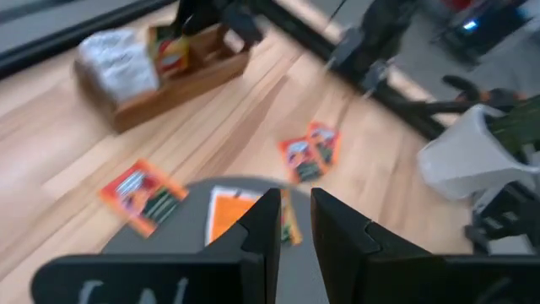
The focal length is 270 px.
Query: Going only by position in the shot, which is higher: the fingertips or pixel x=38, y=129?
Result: pixel x=38, y=129
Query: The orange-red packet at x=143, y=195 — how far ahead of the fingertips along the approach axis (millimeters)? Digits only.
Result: 184
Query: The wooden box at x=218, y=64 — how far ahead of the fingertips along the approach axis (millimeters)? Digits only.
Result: 335
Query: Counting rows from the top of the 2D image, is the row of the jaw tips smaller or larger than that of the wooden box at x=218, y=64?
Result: larger
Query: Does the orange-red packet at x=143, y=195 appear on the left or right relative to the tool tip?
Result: left
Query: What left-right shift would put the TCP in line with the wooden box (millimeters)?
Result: left by 93
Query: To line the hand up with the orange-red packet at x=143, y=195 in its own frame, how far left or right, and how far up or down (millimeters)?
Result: left by 160, down by 98
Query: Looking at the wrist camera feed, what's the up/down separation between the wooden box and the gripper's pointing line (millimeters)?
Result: up by 42
